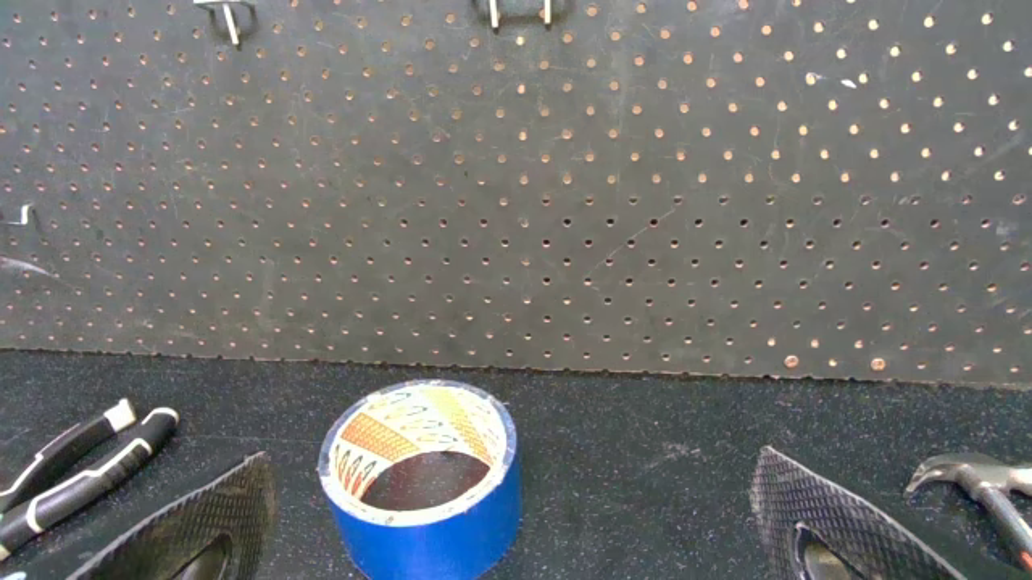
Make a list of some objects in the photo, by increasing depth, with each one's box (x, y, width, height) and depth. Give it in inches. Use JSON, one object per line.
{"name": "blue tape roll", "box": [319, 380, 202, 200], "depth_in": 8.8}
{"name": "hammer", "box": [906, 453, 126, 119], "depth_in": 10.0}
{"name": "black-handled pliers", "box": [0, 400, 179, 161], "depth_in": 10.8}

